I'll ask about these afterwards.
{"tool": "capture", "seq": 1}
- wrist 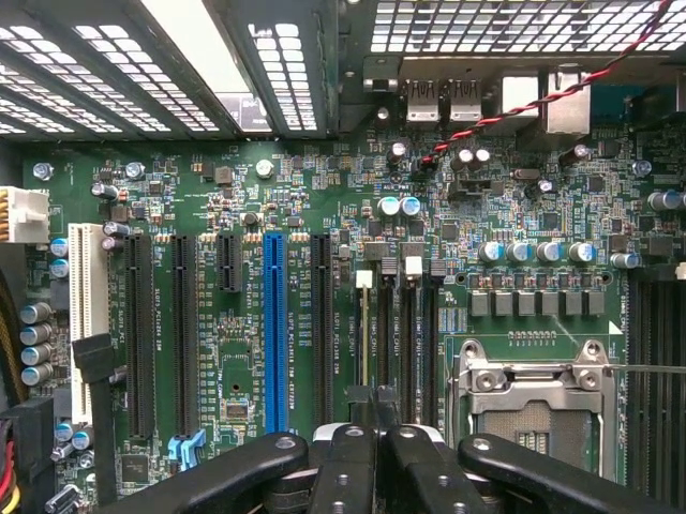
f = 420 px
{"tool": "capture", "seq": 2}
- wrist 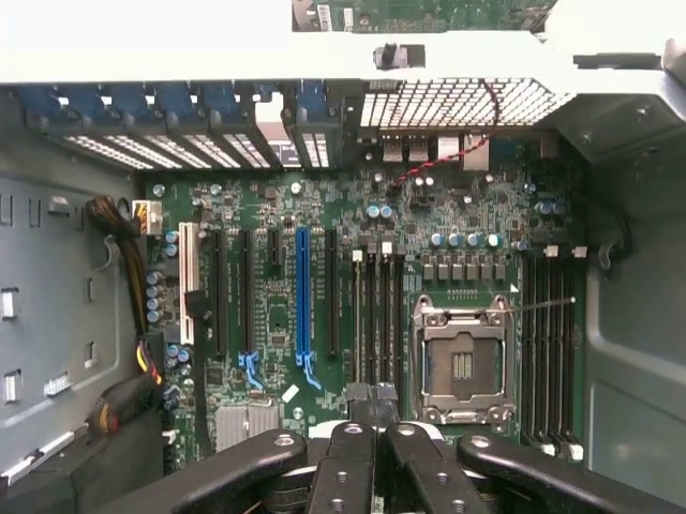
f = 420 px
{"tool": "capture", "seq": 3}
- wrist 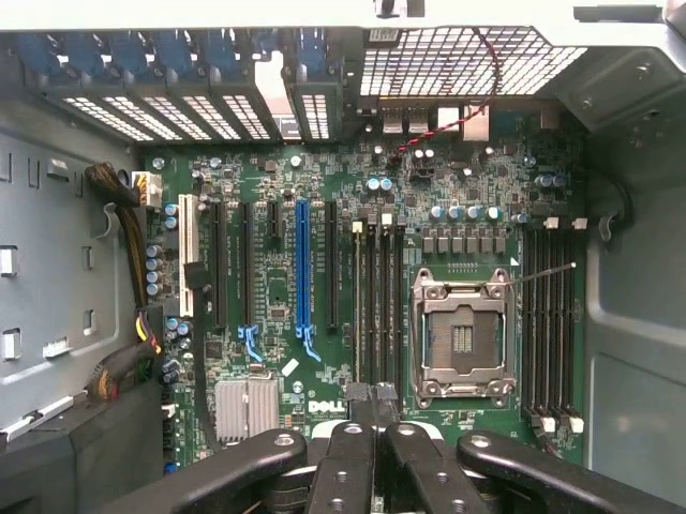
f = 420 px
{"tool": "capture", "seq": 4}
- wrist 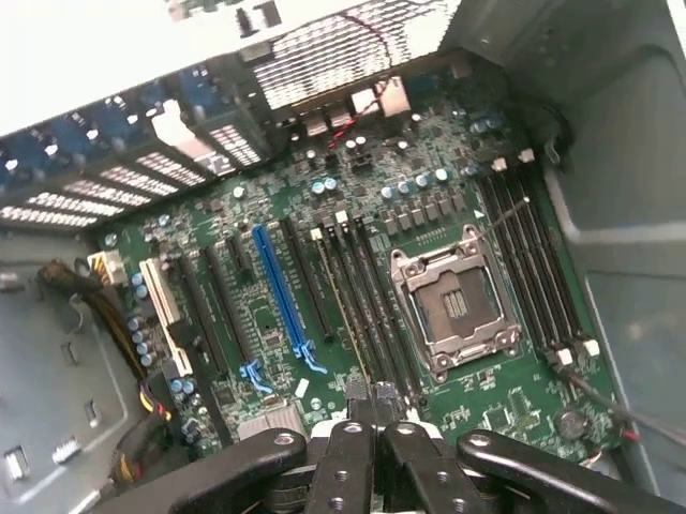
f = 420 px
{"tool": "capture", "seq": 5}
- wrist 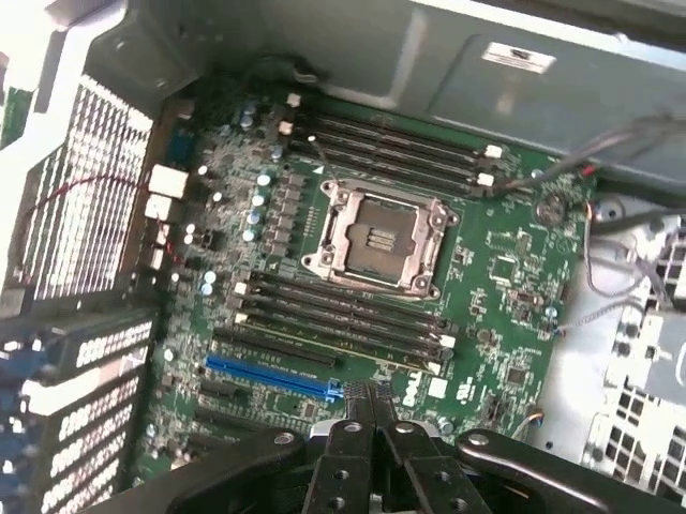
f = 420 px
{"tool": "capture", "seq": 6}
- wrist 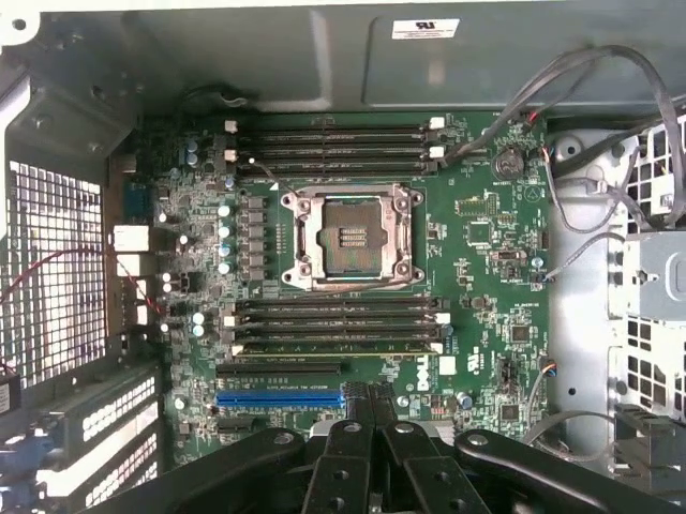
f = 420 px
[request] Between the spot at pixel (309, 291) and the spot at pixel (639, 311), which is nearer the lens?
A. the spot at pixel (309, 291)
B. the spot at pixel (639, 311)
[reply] B
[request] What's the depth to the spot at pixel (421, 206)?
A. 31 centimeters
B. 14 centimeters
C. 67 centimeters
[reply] A
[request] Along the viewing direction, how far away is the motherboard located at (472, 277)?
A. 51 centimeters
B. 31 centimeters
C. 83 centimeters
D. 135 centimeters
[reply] B
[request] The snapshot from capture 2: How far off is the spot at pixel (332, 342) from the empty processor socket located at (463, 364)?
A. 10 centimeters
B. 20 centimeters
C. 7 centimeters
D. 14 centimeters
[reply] A
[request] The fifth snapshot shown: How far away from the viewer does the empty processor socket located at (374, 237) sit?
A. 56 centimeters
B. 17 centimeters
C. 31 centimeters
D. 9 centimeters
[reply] C
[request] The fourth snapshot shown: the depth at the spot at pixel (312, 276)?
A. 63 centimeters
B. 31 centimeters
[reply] B
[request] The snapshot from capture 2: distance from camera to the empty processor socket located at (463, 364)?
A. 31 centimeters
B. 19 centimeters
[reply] A
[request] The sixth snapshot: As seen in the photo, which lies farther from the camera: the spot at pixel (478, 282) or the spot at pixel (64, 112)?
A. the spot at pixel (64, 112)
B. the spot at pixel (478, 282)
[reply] B
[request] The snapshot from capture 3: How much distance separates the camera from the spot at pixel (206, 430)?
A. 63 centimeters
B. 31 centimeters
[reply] B
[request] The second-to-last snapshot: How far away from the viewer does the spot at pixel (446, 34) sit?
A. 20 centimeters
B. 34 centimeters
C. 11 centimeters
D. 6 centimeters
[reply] A
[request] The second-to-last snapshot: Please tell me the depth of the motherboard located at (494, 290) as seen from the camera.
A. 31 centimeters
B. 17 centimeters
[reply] A
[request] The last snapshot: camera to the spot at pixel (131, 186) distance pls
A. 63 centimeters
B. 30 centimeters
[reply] B
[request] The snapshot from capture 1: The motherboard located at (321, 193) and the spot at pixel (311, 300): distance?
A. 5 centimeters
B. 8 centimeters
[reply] A
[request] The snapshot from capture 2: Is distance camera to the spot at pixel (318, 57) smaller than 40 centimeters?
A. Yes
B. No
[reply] A
